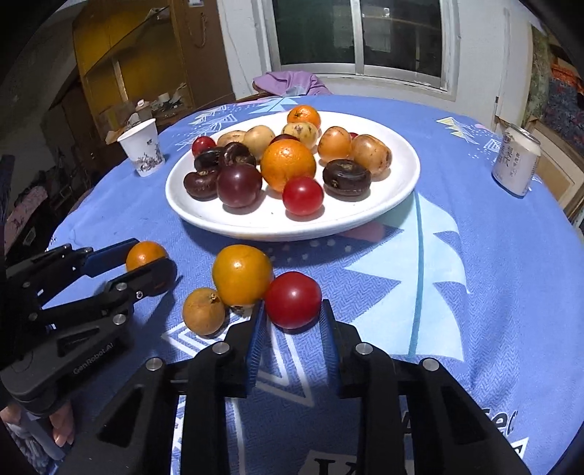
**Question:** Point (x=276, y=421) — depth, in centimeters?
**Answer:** About 9.2 cm

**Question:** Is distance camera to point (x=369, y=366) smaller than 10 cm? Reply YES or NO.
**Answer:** YES

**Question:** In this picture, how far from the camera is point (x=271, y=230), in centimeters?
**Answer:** About 12.9 cm

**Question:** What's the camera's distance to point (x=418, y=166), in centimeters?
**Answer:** About 16.5 cm

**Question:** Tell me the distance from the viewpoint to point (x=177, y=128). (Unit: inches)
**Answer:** About 18.3 in

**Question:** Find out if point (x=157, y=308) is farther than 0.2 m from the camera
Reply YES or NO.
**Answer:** NO

